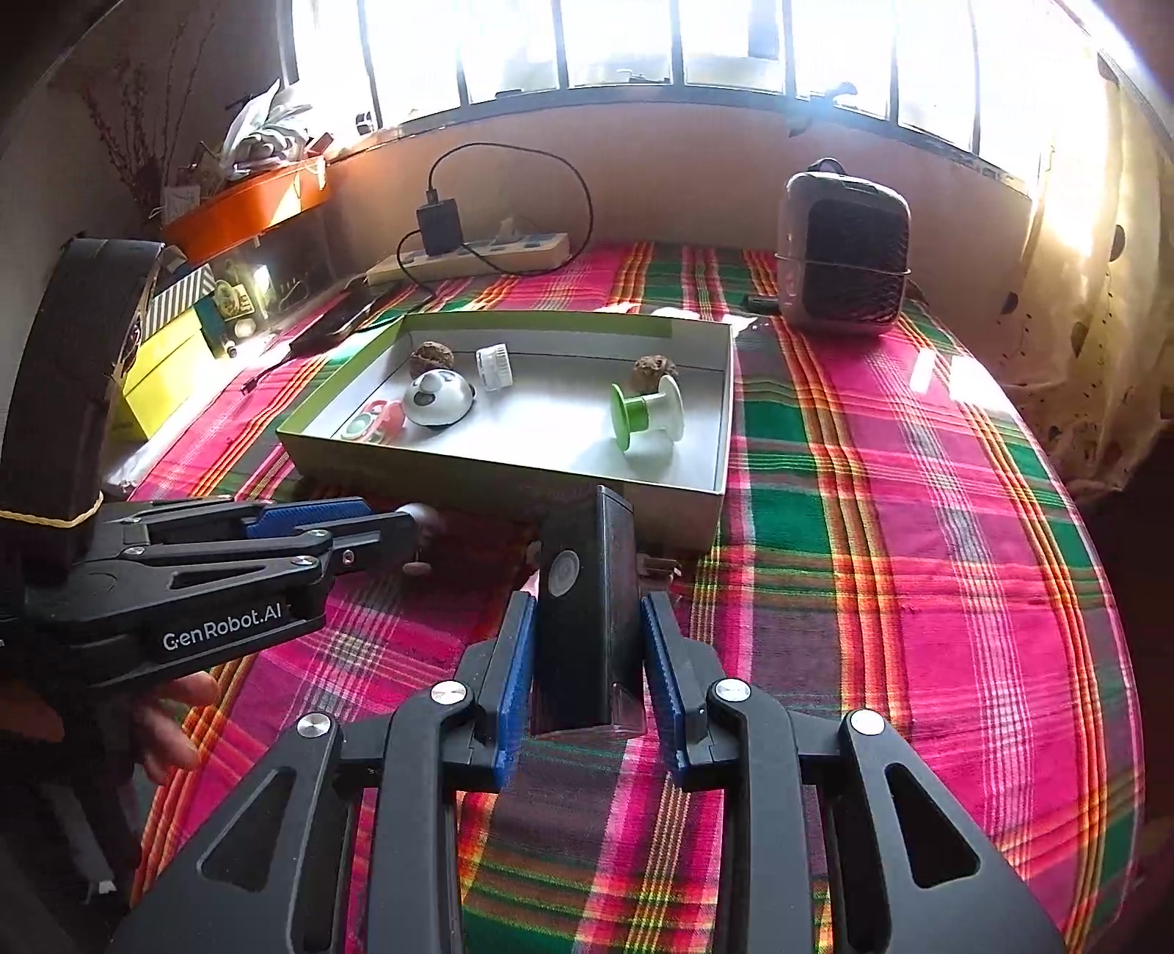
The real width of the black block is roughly 26 mm.
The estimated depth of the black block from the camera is 103 mm.
